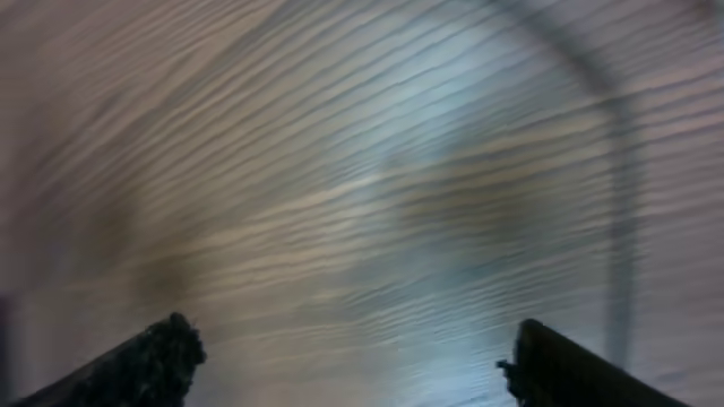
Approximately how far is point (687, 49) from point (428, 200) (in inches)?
5.86

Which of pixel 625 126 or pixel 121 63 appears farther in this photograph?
pixel 121 63

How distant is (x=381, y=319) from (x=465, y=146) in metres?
0.127

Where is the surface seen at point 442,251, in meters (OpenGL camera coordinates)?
(0.053, -0.031, -0.231)

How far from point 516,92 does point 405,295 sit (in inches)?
5.56

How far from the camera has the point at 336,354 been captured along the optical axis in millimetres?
265

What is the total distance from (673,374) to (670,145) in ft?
0.437

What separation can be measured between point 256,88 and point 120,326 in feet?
0.789

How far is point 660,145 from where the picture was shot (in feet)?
0.626

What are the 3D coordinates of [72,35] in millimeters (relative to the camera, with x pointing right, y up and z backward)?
(-212, 123, -269)

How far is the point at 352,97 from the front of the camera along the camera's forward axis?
226 mm

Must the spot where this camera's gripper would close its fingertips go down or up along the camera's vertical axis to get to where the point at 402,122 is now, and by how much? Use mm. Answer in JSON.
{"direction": "up", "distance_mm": 83}

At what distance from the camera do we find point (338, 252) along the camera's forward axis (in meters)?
0.249

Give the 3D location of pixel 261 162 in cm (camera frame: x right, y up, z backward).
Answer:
(-6.6, 2.7, -25.0)

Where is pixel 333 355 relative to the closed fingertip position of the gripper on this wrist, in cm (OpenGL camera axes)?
(-1.8, -7.7, -17.1)

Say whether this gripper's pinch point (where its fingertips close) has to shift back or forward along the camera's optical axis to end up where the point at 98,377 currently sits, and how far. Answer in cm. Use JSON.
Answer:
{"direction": "back", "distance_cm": 3.4}

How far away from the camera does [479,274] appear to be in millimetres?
228

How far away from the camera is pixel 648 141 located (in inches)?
7.54

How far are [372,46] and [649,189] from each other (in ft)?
0.567

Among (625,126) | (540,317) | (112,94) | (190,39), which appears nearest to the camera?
(625,126)

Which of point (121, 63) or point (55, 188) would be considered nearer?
point (121, 63)

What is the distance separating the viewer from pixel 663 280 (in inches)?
7.99

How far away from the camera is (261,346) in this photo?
0.921ft

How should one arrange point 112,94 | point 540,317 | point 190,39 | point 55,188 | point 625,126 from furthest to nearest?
point 55,188, point 112,94, point 190,39, point 540,317, point 625,126

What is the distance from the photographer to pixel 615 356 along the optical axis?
8.55 inches

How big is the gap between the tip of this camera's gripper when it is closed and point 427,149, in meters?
0.149
